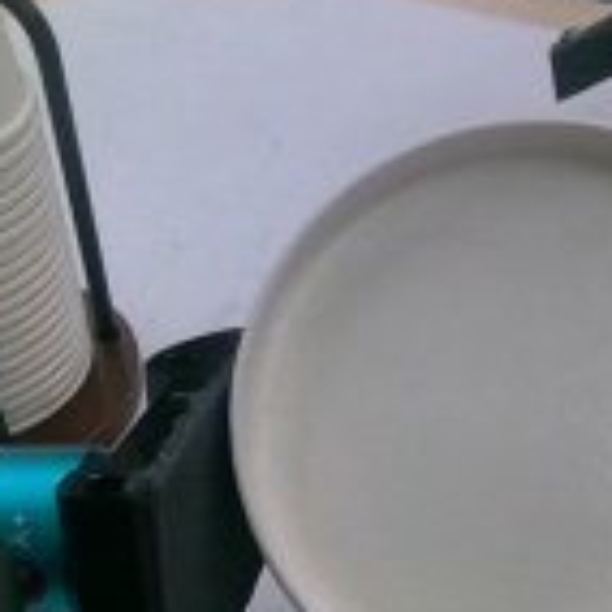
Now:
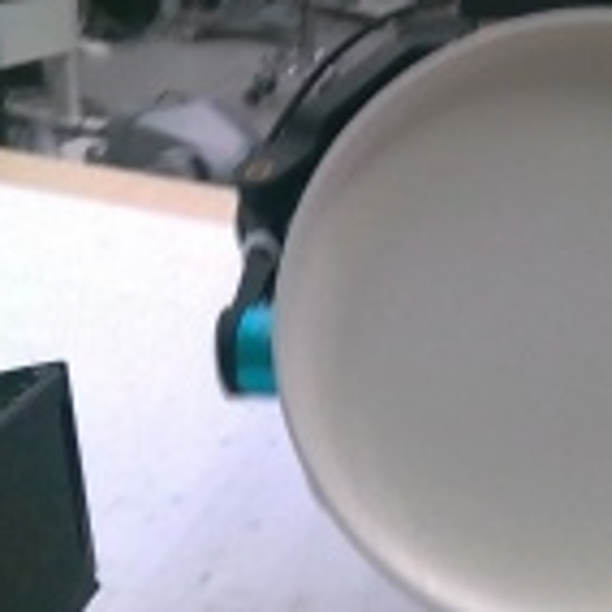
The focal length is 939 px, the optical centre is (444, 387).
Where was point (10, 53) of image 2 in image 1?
out of view
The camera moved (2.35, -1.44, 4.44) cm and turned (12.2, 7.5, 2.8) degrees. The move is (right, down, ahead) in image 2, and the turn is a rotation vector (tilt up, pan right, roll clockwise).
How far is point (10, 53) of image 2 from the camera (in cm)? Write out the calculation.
Same point in image 1: out of view, so can't triangulate
Depth by eye ≈ 231.5 cm
